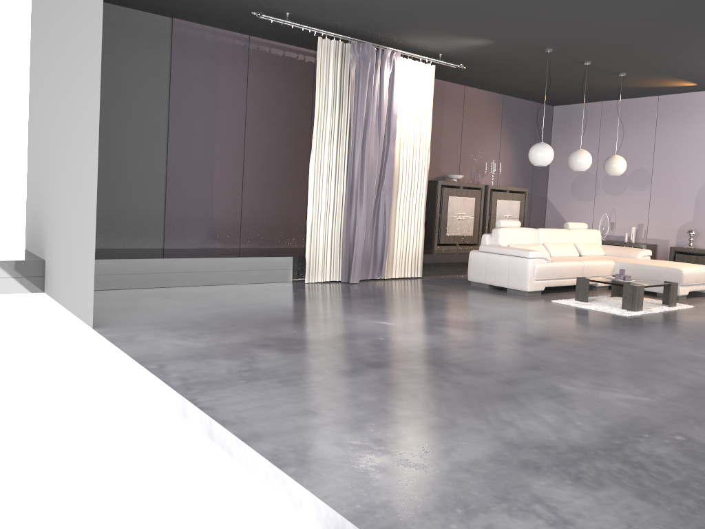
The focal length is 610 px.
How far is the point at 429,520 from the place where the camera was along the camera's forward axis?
1.95 metres

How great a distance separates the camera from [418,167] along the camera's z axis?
810 cm

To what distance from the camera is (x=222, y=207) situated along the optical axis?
7.67 metres

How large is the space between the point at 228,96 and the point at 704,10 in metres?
5.24

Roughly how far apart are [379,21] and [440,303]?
318 centimetres

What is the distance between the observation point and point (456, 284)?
7.77 metres

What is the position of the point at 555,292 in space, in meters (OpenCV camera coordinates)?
(2.53, 0.72, 7.58)

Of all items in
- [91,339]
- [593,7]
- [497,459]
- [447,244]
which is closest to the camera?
[497,459]

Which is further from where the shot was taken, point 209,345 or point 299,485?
point 209,345

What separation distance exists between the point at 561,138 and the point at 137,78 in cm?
786

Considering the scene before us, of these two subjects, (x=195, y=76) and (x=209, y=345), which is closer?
(x=209, y=345)

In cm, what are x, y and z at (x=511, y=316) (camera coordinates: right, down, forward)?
(149, 77, 571)

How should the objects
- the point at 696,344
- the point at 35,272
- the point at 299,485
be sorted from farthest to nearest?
the point at 35,272 → the point at 696,344 → the point at 299,485

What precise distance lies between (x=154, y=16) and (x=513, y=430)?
6.19 meters

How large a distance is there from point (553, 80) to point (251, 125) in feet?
15.5

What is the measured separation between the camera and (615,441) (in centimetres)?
271

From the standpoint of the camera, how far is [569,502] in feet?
6.96

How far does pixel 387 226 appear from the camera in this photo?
760 cm

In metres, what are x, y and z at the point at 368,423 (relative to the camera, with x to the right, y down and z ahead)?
(0.07, 0.86, 2.76)

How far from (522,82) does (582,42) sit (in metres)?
2.45

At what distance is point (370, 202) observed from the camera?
7.45m

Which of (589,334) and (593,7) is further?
(593,7)

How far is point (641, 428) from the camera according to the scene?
9.49 feet
